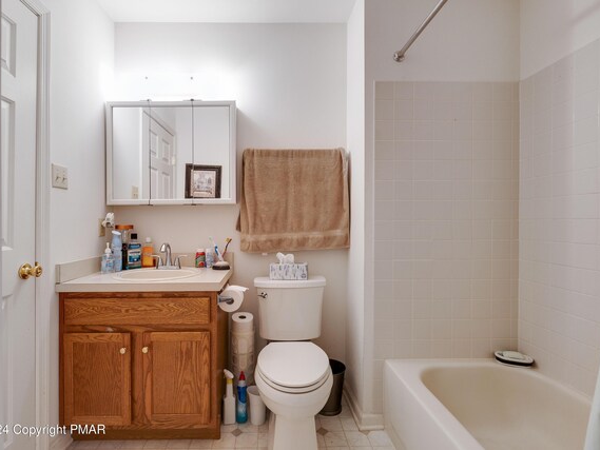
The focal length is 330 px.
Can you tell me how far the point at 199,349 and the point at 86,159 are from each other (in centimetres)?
122

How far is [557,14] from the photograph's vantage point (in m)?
1.50

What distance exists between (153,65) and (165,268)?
1.33 metres

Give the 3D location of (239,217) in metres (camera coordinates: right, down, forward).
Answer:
(-0.39, -0.05, 2.17)

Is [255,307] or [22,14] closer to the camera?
[22,14]

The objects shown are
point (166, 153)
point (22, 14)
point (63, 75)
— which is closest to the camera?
point (22, 14)

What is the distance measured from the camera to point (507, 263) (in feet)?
5.67

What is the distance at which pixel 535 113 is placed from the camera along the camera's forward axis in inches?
63.9

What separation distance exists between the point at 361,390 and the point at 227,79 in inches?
81.8

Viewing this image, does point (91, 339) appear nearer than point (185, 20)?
Yes

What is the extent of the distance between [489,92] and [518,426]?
65.4 inches

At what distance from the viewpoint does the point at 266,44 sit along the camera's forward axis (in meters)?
2.19

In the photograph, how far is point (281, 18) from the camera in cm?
214

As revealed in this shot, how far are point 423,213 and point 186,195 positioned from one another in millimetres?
1418

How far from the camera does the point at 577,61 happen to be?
1.40 m

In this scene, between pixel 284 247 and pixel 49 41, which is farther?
pixel 284 247

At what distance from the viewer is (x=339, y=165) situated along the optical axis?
2094 millimetres

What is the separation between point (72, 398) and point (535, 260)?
92.4 inches

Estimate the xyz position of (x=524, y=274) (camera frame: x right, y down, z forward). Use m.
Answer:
(1.17, 0.26, 1.69)

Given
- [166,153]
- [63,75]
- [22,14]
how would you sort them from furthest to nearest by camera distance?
[166,153] > [63,75] > [22,14]

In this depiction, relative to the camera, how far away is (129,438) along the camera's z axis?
1680 millimetres

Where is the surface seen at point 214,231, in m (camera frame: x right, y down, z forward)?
(-0.56, 0.04, 2.19)

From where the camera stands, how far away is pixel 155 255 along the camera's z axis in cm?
213
